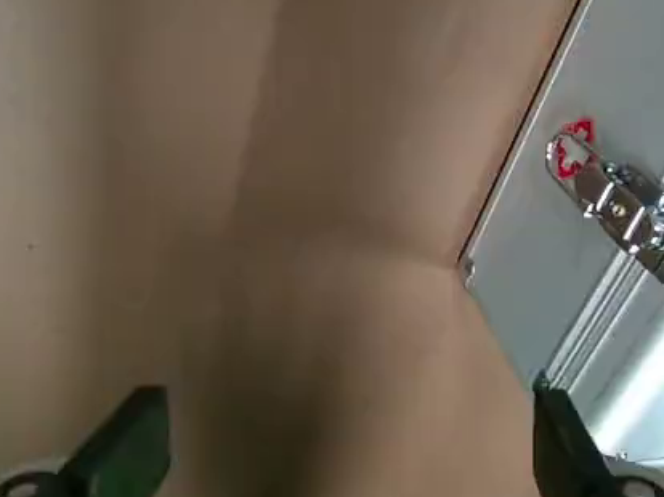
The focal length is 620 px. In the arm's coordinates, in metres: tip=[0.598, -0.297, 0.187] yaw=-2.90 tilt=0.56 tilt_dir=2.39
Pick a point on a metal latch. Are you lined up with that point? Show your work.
Metal latch: at (629, 201)
Where the gripper would land: (252, 97)
Gap right in the picture ≈ 0.144 m
Gap up in the picture ≈ -0.023 m
Picture right, in the arm's axes = (cos(yaw), sin(yaw)) = (cos(-2.90), sin(-2.90)) = (-0.971, -0.239)
Picture up, in the arm's axes = (-sin(yaw), cos(yaw)) = (0.239, -0.971)
Move = gap right · picture right + gap up · picture up = 0.144 · (-0.971, -0.239) + (-0.023) · (0.239, -0.971) = (-0.145, -0.012) m
Goal = tip + move = (0.598, -0.297) + (-0.145, -0.012) = (0.453, -0.309) m
Length of the move = √((-0.145)² + (-0.012)²) = 0.145 m
Lined up (within 0.02 m)? 0.145 ≥ 0.02, so no
